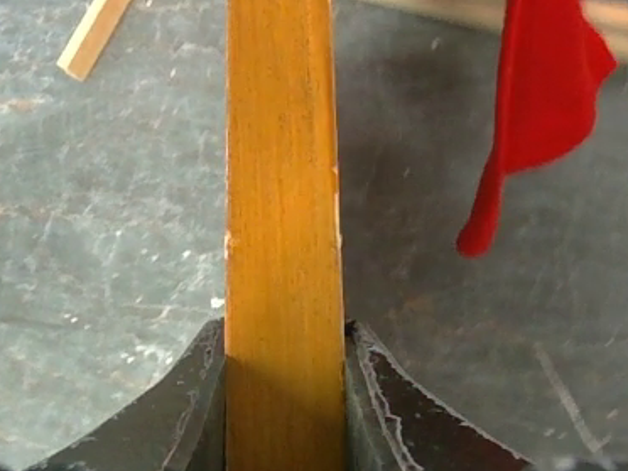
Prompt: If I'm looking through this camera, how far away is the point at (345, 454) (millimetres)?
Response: Maybe 118mm.

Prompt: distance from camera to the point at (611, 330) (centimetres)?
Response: Looks like 41.2cm.

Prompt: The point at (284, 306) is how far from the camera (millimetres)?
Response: The point at (284, 306) sits about 122mm away.

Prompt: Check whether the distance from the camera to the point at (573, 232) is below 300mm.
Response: no

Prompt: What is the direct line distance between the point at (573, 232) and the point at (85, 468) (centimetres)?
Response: My estimate is 40.5cm.

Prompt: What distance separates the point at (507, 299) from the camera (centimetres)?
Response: 43.6cm, roughly.

